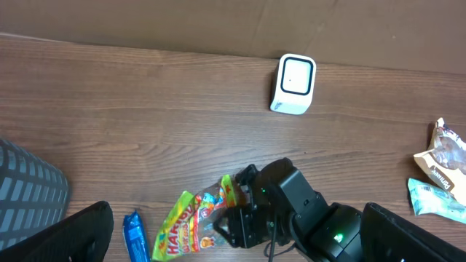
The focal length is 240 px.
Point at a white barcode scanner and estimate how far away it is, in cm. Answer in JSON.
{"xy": [296, 68], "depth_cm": 55.1}
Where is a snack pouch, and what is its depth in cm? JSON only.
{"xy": [186, 235], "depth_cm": 44.4}
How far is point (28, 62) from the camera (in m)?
0.55
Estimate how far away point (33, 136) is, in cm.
49.8
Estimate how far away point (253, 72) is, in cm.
62.8
